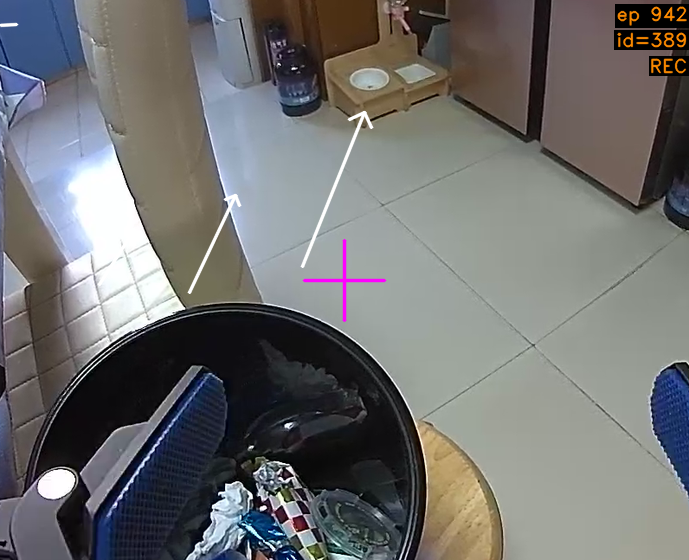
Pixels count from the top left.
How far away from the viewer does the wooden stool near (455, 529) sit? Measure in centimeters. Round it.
46 cm from the camera.
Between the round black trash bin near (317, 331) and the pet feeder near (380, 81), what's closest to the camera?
That would be the round black trash bin.
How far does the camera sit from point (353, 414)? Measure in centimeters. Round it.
Roughly 33 cm from the viewpoint.
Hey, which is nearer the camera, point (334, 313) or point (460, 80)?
The nearer one is point (334, 313).
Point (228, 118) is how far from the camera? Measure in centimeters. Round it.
Somewhere near 190 cm.
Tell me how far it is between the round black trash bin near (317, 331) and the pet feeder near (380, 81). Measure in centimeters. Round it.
It comes to 162 cm.
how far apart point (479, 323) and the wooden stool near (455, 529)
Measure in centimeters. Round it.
That's roughly 70 cm.
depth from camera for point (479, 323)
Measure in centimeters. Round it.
Point (479, 323) sits about 112 cm away.
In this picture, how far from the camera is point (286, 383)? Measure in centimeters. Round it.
Depth: 35 cm.
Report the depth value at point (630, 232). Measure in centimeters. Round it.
That's 122 cm.
